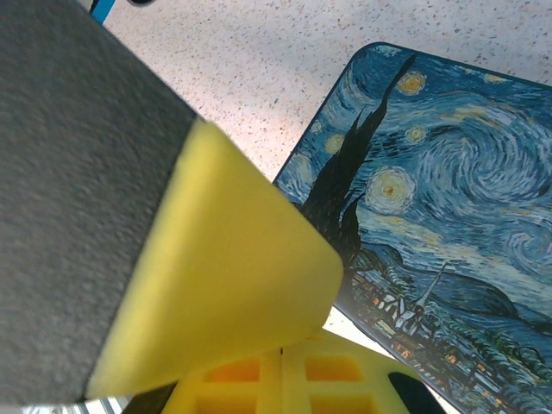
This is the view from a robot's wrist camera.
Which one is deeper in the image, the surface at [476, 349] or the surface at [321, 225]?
surface at [321, 225]
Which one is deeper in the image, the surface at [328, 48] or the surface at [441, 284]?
surface at [328, 48]
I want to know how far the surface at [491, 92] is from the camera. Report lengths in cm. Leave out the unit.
15
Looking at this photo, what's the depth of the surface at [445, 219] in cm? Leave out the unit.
14
